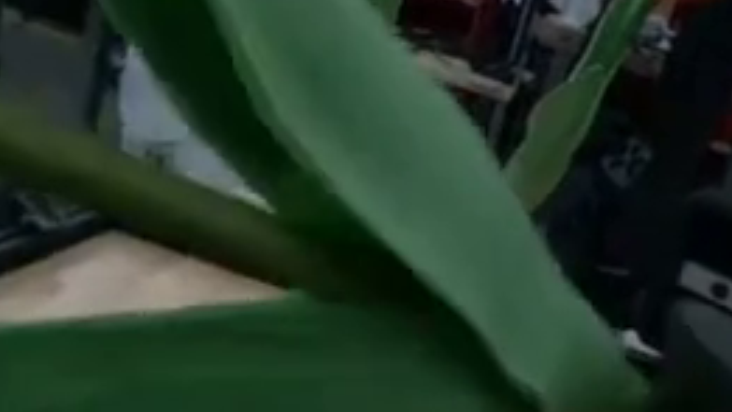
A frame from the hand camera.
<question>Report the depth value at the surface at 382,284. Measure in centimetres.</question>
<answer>8.6 cm</answer>
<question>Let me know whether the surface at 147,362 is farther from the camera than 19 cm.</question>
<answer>no</answer>
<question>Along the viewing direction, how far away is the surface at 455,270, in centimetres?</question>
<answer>8.5 cm</answer>
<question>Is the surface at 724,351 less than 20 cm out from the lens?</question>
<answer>yes</answer>
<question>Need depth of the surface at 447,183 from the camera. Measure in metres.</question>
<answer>0.088 m</answer>
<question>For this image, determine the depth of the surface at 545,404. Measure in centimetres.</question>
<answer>9.1 cm</answer>
